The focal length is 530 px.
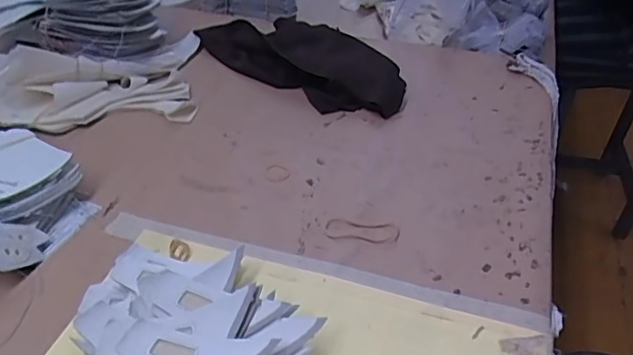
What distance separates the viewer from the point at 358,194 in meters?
0.46

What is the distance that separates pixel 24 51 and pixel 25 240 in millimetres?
216

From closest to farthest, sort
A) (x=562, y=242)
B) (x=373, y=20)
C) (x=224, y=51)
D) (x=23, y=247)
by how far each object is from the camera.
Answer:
(x=23, y=247), (x=224, y=51), (x=373, y=20), (x=562, y=242)

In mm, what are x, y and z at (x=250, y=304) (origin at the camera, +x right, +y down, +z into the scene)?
(-40, 79, 336)

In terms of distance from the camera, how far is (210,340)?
0.32 meters

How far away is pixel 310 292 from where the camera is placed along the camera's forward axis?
0.39 metres

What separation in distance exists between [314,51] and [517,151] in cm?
24.2

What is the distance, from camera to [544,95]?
0.58 m

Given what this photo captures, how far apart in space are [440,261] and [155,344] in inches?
8.32

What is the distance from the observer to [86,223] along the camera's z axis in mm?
447

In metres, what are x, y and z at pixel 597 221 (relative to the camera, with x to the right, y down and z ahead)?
(0.804, 0.128, 1.481)

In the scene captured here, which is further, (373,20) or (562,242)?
(562,242)

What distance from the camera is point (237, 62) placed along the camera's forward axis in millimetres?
617

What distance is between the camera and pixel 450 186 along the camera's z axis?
46.5 cm

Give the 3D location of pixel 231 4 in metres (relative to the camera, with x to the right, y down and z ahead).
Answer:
(-0.117, -0.241, 0.743)

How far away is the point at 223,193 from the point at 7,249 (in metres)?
0.16

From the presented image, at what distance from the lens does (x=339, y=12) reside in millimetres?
846

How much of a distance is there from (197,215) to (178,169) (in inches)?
2.43

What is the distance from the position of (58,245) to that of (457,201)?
0.32 meters

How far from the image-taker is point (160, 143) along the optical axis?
51.6 centimetres

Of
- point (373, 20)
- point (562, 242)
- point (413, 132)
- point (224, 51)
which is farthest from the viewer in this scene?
point (562, 242)

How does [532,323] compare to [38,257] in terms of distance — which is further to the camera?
[38,257]

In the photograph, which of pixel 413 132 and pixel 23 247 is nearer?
pixel 23 247
